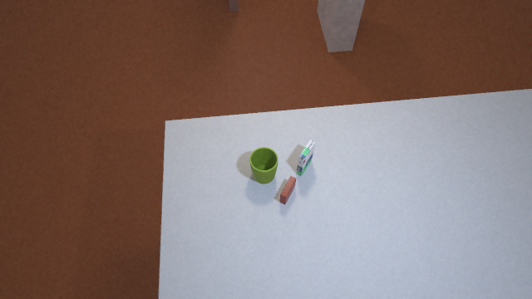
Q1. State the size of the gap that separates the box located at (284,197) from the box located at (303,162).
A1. 3.3 cm

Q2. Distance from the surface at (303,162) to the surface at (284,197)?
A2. 9.9 cm

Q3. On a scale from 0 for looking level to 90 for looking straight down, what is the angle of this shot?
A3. 58°

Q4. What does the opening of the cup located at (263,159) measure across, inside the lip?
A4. 6.4 cm

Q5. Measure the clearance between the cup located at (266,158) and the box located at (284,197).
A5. 3.9 cm

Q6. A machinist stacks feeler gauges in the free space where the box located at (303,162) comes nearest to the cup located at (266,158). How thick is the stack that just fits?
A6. 5.0 cm

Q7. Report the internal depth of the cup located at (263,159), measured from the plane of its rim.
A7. 7.6 cm

